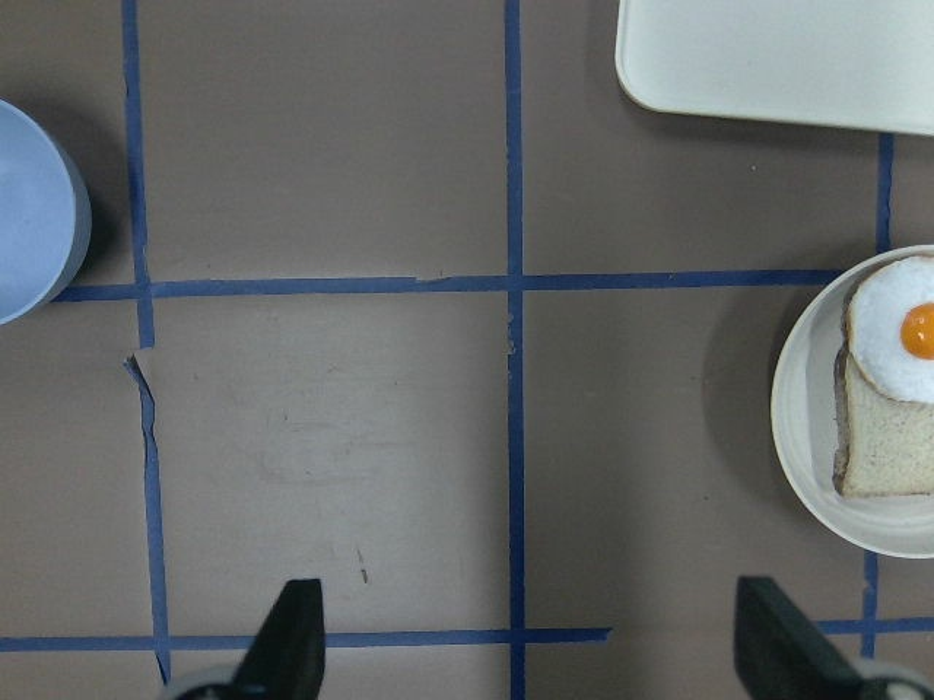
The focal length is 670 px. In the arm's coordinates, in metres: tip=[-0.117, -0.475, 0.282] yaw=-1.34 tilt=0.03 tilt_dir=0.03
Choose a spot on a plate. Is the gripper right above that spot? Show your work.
Plate: at (886, 525)
Going straight down, the gripper lands at: (487, 406)
Error right in the picture ≈ 0.264 m
Error up in the picture ≈ -0.080 m
Picture right, in the arm's axes = (cos(yaw), sin(yaw)) = (cos(-1.34), sin(-1.34)) = (0.229, -0.973)
Picture up, in the arm's axes = (-sin(yaw), cos(yaw)) = (0.973, 0.229)
Move = error right × picture right + error up × picture up = 0.264 × (0.229, -0.973) + (-0.080) × (0.973, 0.229) = (-0.017, -0.275) m
New position = tip + move = (-0.117, -0.475) + (-0.017, -0.275) = (-0.134, -0.750) m
Length of the move = √((-0.017)² + (-0.275)²) = 0.276 m
Lined up (within 0.02 m)? 0.276 ≥ 0.02, so no
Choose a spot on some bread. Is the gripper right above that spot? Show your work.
Bread: at (883, 458)
Going straight down, the gripper lands at: (487, 406)
Error right in the picture ≈ 0.253 m
Error up in the picture ≈ -0.033 m
Picture right, in the arm's axes = (cos(yaw), sin(yaw)) = (cos(-1.34), sin(-1.34)) = (0.229, -0.973)
Picture up, in the arm's axes = (-sin(yaw), cos(yaw)) = (0.973, 0.229)
Move = error right × picture right + error up × picture up = 0.253 × (0.229, -0.973) + (-0.033) × (0.973, 0.229) = (0.026, -0.254) m
New position = tip + move = (-0.117, -0.475) + (0.026, -0.254) = (-0.091, -0.729) m
Length of the move = √(0.026² + (-0.254)²) = 0.255 m
Lined up (within 0.02 m)? 0.255 ≥ 0.02, so no
